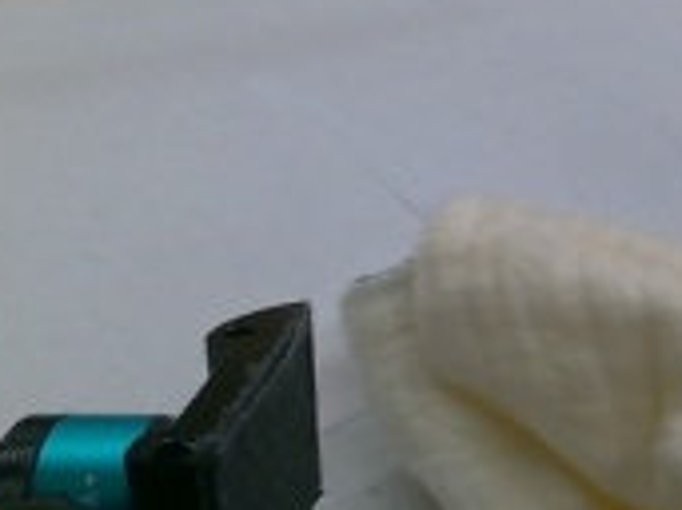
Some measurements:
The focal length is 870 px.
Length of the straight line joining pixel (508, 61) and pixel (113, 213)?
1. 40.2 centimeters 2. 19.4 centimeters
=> 2
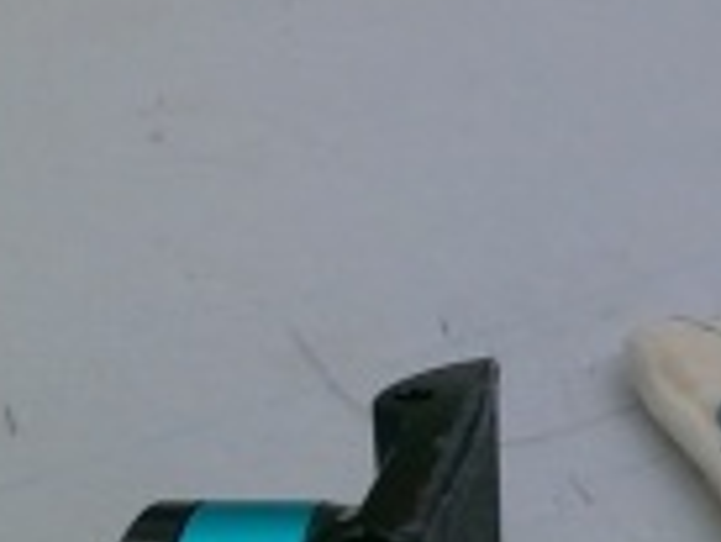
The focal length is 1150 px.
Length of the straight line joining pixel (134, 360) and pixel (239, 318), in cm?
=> 1.8 centimeters
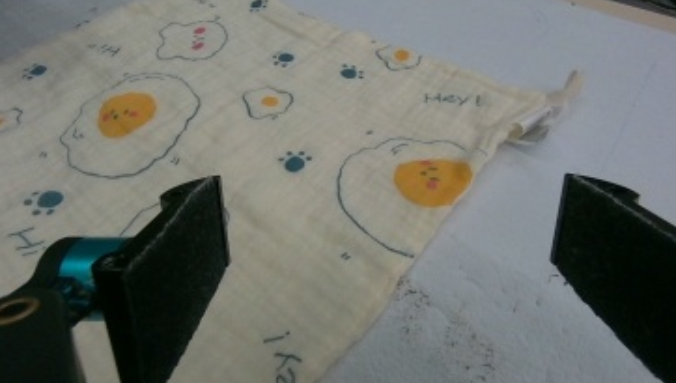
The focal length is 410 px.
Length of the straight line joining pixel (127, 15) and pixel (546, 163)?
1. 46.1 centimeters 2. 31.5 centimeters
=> 2
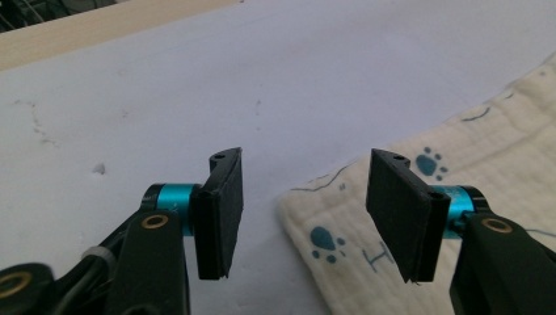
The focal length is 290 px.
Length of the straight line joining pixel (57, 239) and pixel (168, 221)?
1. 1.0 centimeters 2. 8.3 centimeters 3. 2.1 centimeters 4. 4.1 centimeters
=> 2
